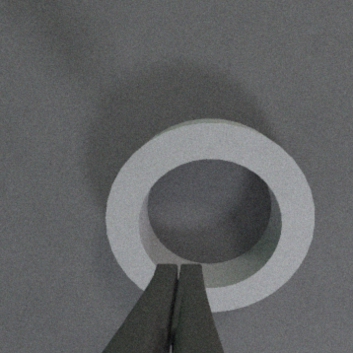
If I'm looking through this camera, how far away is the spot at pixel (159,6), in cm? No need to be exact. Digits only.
14

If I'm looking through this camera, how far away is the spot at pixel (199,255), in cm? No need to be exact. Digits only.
18

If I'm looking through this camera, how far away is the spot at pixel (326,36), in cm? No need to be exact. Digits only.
13

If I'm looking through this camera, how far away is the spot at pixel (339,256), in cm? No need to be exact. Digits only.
17

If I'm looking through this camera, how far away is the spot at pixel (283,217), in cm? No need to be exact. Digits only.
14

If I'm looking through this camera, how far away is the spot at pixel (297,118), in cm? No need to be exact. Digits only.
15

